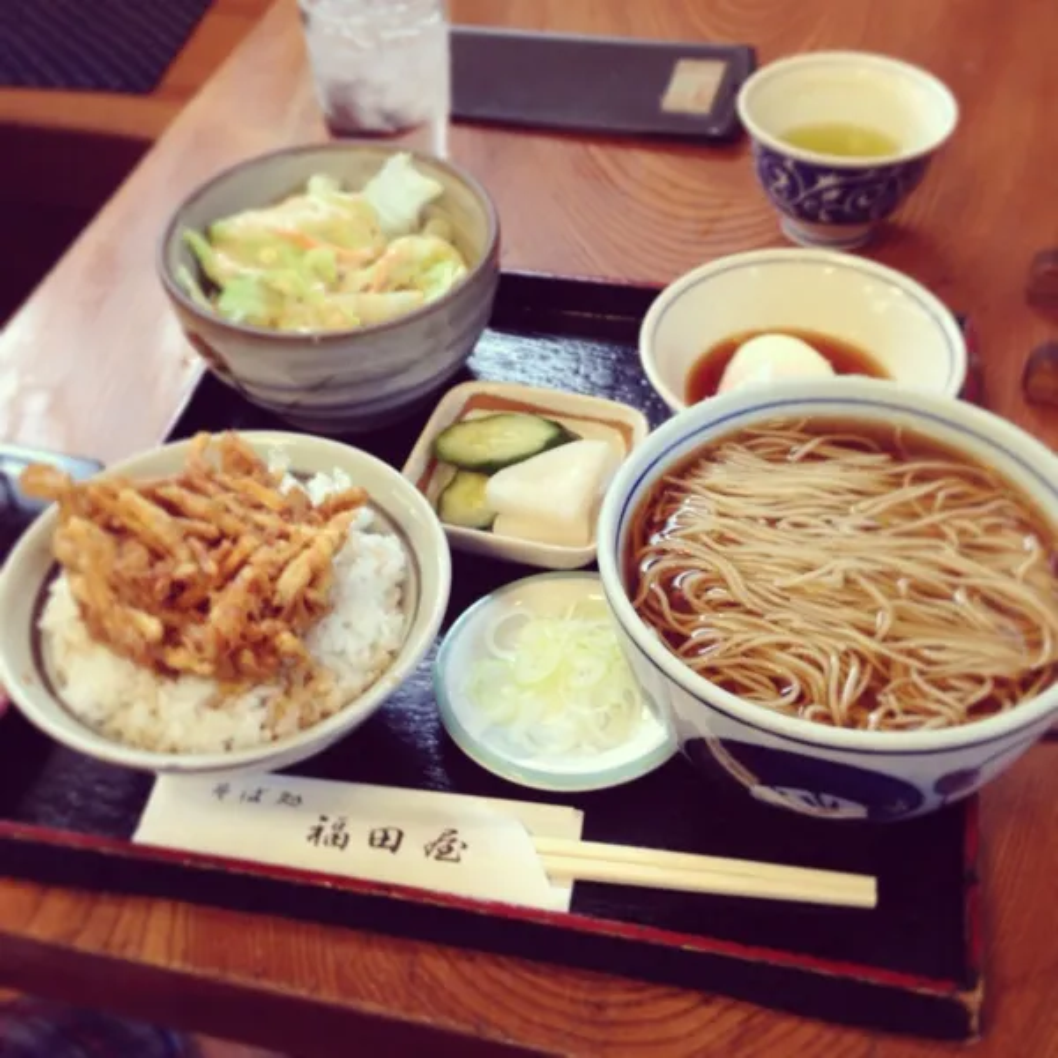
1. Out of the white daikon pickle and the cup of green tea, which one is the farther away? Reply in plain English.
Of the two, the white daikon pickle and the cup of green tea, the farther is the cup of green tea.
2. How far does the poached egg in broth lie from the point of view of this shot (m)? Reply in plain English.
Measured from the camera, the poached egg in broth is 0.605 m away.
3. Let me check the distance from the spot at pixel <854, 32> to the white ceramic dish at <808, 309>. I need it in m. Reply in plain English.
The white ceramic dish at <808, 309> lies at a distance from the spot at pixel <854, 32> of about 0.262 m.
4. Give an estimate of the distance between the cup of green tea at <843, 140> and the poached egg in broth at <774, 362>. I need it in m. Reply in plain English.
Taking depth into account, the cup of green tea at <843, 140> and the poached egg in broth at <774, 362> are 0.157 m apart.
